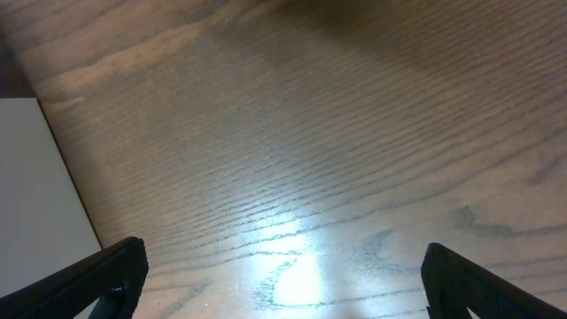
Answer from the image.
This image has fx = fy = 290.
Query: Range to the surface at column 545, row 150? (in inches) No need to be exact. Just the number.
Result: 8
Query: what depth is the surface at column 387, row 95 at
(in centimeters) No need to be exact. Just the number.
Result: 20
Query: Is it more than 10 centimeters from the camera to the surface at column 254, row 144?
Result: Yes
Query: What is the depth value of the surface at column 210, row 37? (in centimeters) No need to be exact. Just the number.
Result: 20
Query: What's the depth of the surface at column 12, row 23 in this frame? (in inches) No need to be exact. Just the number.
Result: 9
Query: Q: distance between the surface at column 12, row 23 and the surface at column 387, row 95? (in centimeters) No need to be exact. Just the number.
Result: 29
